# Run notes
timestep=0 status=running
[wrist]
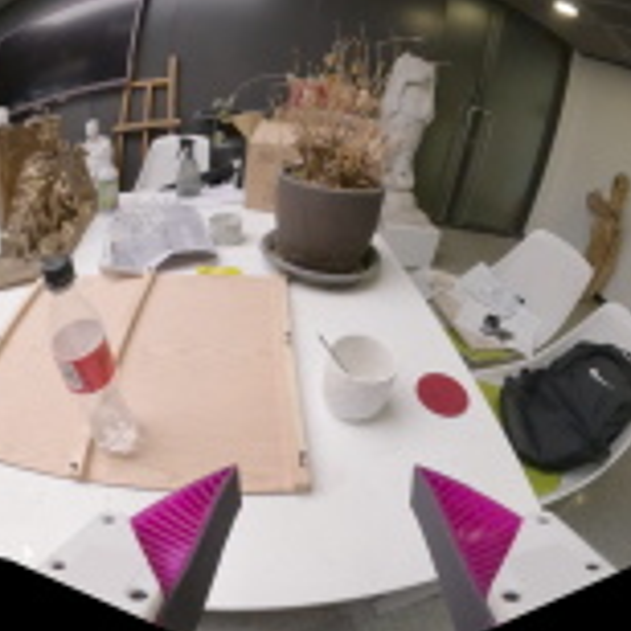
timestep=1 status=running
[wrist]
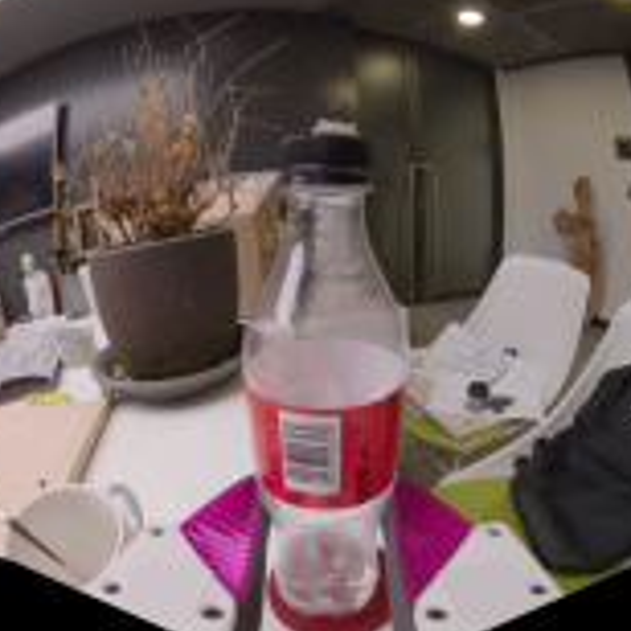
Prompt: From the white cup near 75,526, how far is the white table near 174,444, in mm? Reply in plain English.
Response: I get 185 mm.

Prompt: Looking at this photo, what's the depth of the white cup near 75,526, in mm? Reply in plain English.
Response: I'd say 159 mm.

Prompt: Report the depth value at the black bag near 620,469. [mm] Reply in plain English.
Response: The depth is 372 mm.

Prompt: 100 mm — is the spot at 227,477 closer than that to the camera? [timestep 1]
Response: nope

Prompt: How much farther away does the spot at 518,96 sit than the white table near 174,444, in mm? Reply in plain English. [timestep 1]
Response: My estimate is 2454 mm.

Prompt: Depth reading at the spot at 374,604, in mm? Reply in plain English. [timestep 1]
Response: The camera is 162 mm from the spot at 374,604.

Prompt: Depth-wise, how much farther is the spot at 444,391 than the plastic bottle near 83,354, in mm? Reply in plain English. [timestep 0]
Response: About 262 mm.

